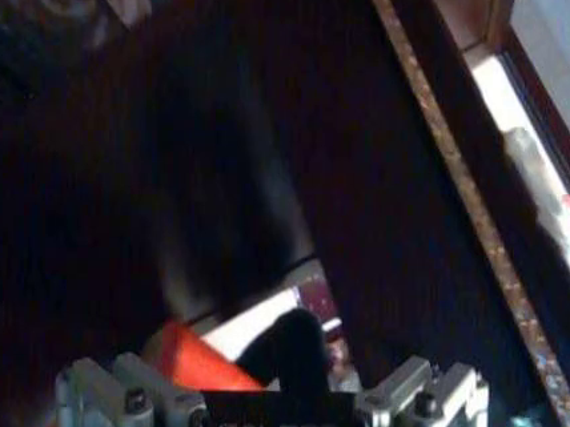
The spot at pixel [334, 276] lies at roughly 0.383 m from the camera.
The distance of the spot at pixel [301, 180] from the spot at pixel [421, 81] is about 0.125 m.
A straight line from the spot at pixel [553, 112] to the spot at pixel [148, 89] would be 2.198 m long.
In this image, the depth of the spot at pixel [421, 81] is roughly 0.398 m.
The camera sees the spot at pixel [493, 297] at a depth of 0.360 m.
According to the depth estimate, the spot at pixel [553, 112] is 2.138 m from the camera.
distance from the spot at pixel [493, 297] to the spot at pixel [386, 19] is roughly 0.207 m
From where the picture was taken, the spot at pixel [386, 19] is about 0.417 m away.
